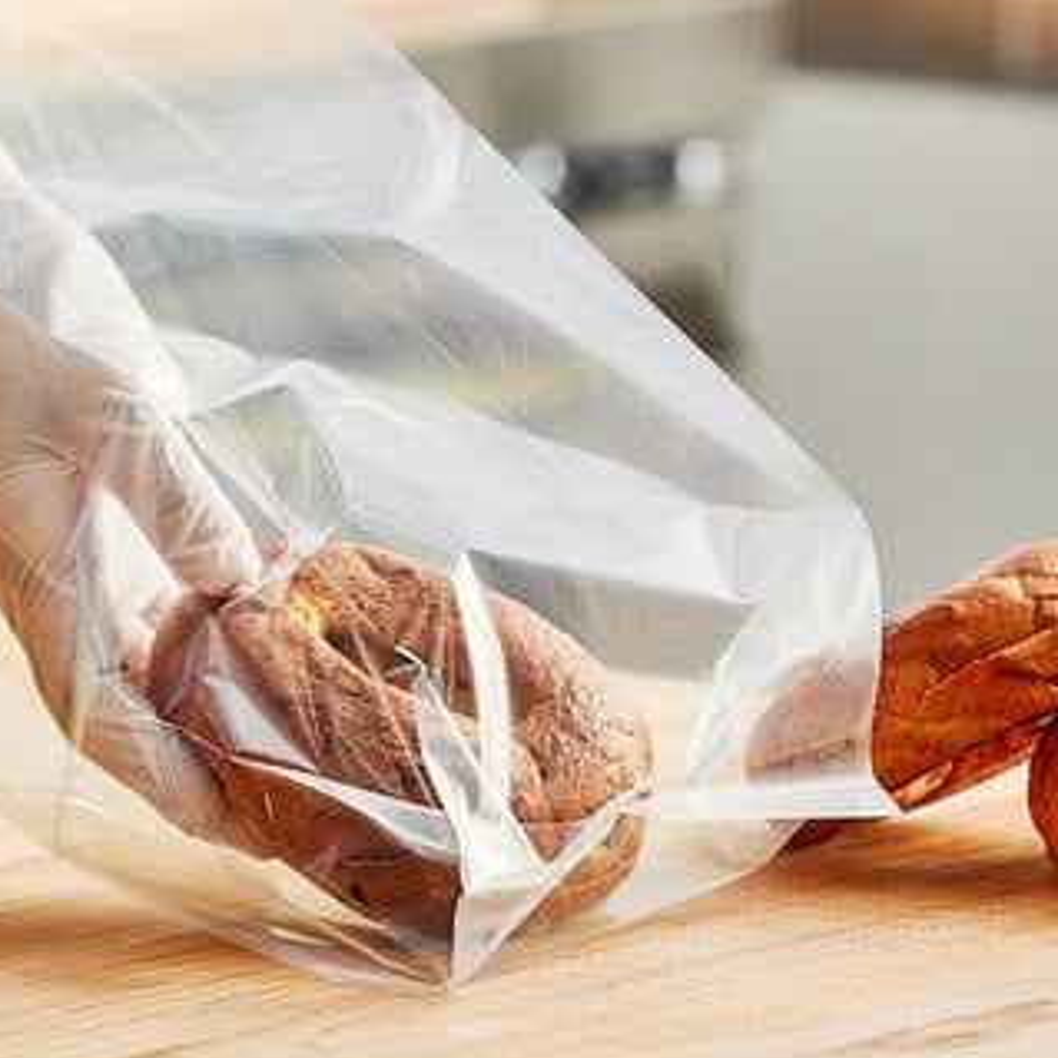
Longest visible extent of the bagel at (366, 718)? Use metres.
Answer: 0.109 m
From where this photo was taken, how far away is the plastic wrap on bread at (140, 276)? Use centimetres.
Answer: 125.1 cm
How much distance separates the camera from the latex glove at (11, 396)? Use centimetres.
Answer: 120.6 cm
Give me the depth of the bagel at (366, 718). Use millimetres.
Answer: 1183 mm
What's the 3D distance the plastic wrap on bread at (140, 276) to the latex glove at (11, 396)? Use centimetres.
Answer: 5.9 cm
